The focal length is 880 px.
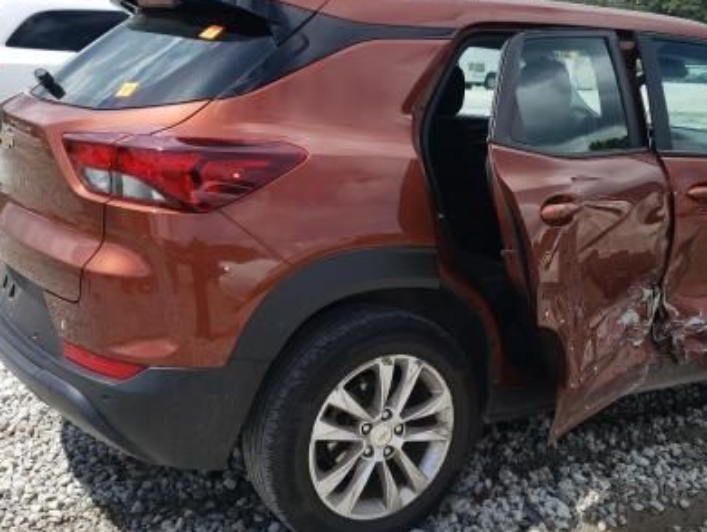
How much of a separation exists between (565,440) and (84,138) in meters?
2.25

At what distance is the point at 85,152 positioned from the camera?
105 inches

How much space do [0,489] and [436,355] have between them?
5.48ft

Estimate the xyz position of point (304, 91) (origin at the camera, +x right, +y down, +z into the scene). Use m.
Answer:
(-0.15, -0.53, 2.68)

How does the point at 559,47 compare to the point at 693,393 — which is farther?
the point at 693,393

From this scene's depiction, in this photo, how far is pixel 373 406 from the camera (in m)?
2.86

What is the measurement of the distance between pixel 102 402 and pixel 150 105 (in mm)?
879

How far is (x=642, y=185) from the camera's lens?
313 centimetres

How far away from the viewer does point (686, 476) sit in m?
3.45

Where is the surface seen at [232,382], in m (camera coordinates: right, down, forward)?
(-0.35, 0.34, 2.61)

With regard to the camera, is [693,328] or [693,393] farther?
[693,393]

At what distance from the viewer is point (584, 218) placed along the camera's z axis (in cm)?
295

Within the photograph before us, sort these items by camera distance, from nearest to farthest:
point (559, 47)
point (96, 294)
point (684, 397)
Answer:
point (96, 294), point (559, 47), point (684, 397)

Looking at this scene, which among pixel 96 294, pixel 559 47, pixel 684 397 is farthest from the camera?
pixel 684 397

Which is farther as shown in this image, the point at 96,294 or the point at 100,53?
the point at 100,53

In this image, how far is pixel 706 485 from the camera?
11.1 feet

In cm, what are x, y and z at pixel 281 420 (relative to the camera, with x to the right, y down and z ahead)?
(-21, 46, 268)

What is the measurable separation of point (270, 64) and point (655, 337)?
5.83 ft

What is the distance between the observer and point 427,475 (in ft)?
9.80

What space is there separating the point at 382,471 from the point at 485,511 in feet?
1.66

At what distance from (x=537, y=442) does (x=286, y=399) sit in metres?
1.45

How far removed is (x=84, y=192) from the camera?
2666 millimetres

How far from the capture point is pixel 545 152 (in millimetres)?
2973
